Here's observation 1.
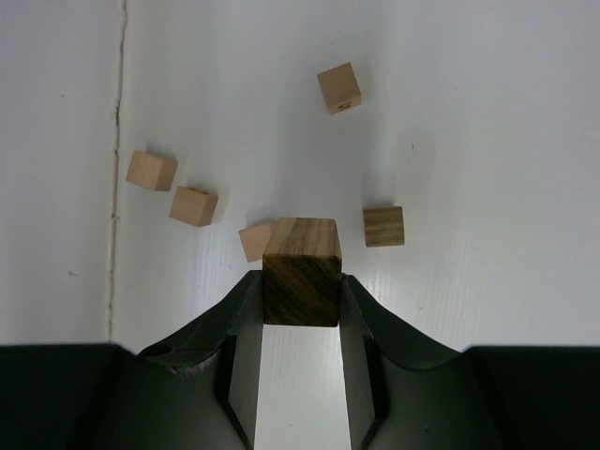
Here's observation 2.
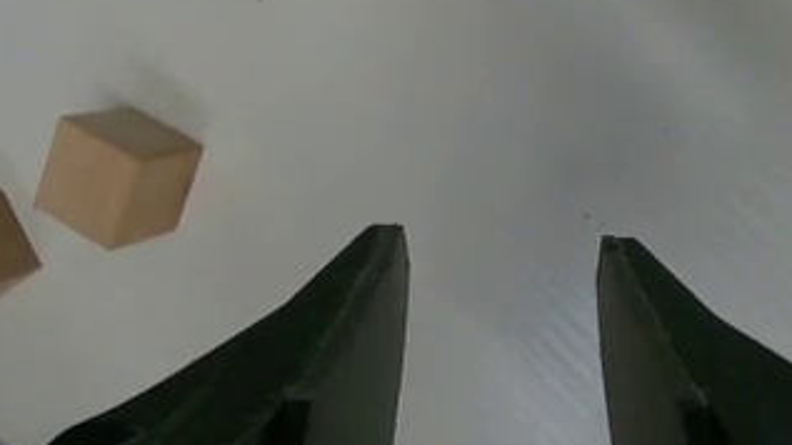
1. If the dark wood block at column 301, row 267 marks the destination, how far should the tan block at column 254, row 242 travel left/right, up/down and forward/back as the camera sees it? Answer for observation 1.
Right: 1.7 inches, then down: 0.1 inches, then back: 7.4 inches.
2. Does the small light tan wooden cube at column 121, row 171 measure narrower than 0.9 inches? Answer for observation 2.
Nope.
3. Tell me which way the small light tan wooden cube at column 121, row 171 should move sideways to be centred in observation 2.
Right.
